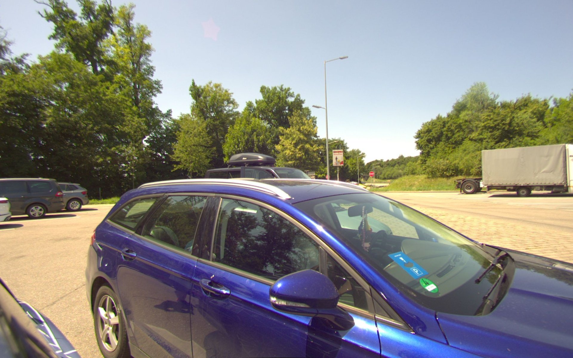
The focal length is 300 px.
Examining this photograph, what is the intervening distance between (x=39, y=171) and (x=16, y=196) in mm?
14645

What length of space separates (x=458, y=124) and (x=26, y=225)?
54486 mm

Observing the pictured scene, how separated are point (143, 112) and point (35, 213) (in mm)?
25468

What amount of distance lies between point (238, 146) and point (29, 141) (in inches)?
746

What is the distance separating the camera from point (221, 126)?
2089 inches

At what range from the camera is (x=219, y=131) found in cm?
4609

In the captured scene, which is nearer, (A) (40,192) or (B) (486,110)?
(A) (40,192)

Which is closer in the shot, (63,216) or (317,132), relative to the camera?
(63,216)

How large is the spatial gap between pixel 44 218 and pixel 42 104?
17148 mm

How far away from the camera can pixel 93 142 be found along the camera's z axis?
27.2 m

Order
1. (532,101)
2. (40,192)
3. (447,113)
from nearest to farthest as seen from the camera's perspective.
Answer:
(40,192)
(532,101)
(447,113)

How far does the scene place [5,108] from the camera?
69.6ft

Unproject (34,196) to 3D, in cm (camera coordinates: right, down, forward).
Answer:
(-1053, 78, 1266)

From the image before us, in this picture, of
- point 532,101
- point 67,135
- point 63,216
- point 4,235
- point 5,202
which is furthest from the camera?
point 532,101

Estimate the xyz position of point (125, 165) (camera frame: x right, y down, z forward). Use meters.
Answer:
(-15.08, -1.16, 28.60)

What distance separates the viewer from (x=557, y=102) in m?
36.8

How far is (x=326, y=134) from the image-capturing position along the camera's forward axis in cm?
2722

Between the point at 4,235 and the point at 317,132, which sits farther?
the point at 317,132

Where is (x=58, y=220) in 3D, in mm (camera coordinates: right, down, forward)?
(-9289, 1713, 12364)

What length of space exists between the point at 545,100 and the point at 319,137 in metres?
35.6

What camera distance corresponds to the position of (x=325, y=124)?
27149 mm

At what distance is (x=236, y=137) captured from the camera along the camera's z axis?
115 ft

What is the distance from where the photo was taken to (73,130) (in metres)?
26.3
